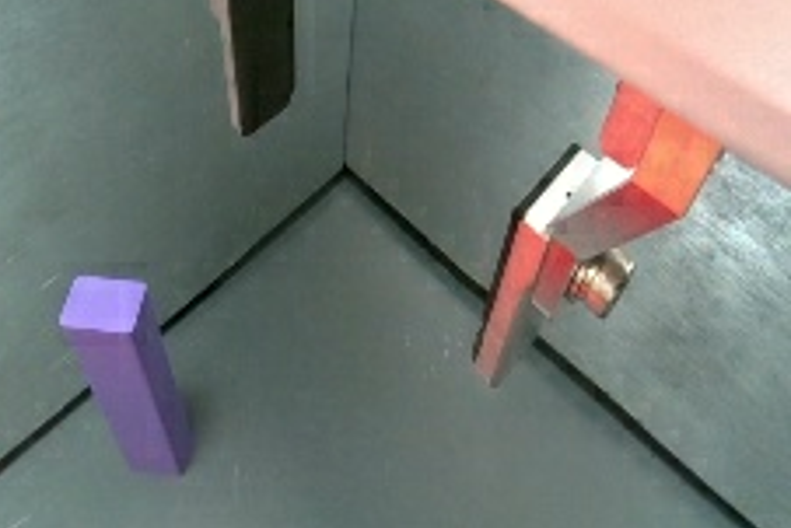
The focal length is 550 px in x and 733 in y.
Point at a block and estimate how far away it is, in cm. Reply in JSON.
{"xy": [110, 326], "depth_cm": 22.5}
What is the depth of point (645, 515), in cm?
29.4
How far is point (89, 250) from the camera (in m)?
0.319
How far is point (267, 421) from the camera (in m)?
0.320
